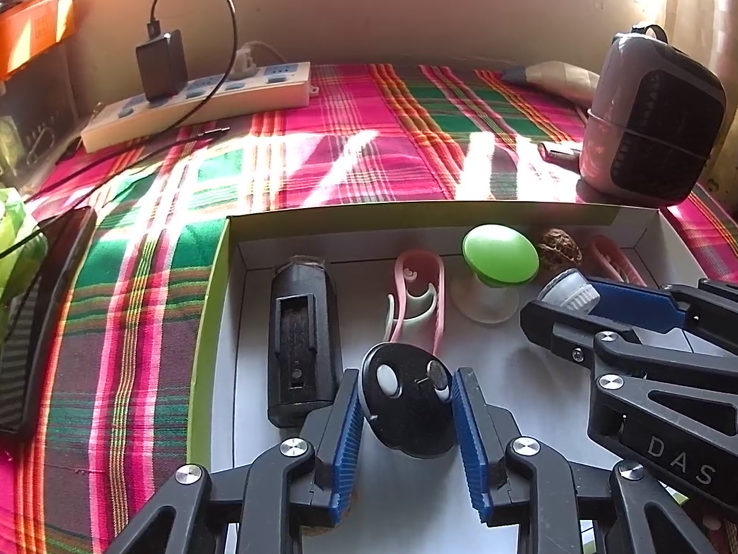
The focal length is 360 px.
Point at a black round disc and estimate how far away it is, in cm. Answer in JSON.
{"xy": [408, 402], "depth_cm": 10.4}
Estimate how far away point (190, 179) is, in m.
0.204
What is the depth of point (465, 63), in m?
0.419
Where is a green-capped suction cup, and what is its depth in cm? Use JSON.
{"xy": [496, 259], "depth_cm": 13.8}
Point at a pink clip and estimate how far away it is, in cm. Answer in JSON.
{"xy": [417, 291], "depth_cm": 14.6}
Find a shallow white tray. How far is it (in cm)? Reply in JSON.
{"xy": [209, 300], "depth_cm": 11.0}
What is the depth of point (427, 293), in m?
0.145
